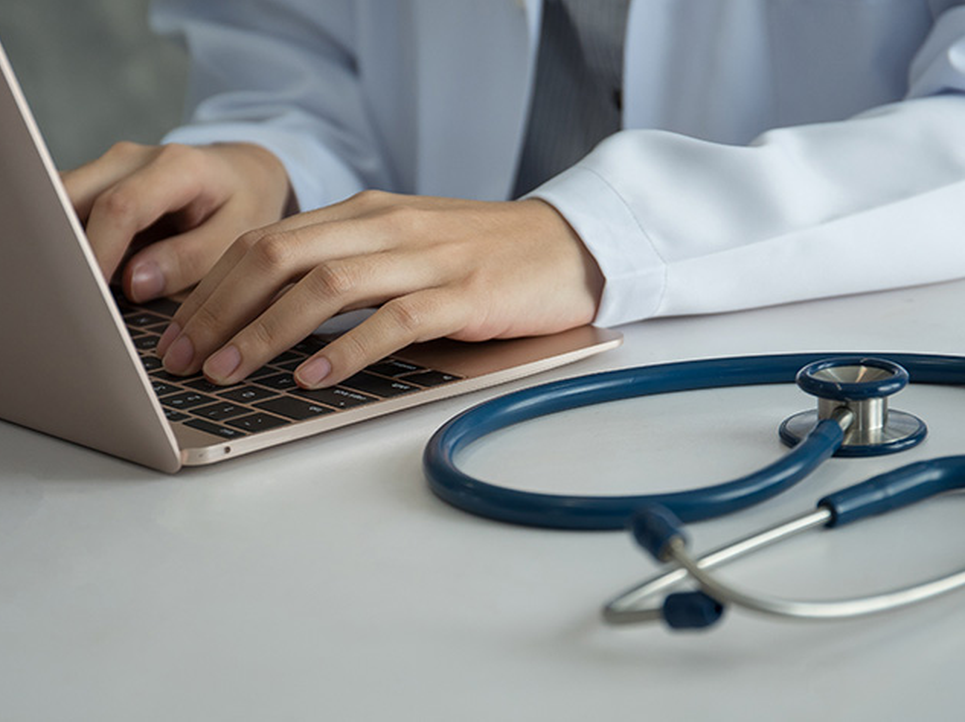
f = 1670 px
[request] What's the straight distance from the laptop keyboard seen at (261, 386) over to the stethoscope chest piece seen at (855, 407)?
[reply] about 22 cm
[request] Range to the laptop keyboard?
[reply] about 63 cm
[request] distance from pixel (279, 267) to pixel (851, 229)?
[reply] about 27 cm
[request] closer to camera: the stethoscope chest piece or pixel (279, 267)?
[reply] the stethoscope chest piece
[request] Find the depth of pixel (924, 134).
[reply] about 81 cm
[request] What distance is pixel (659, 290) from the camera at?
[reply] about 73 cm
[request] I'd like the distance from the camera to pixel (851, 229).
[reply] about 76 cm
